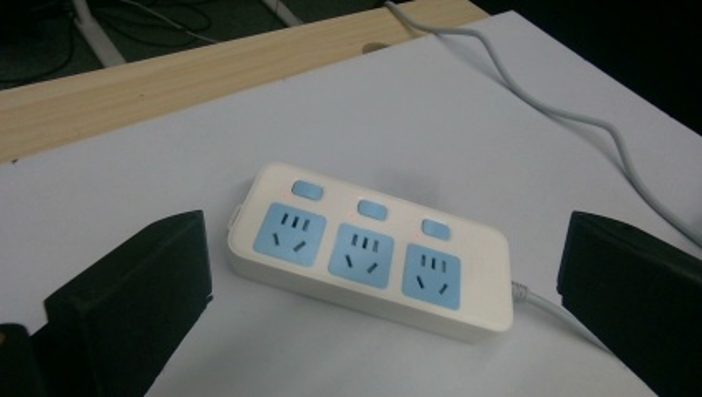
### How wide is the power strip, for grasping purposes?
Approx. 2.9 in

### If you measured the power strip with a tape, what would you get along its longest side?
Approx. 6.6 in

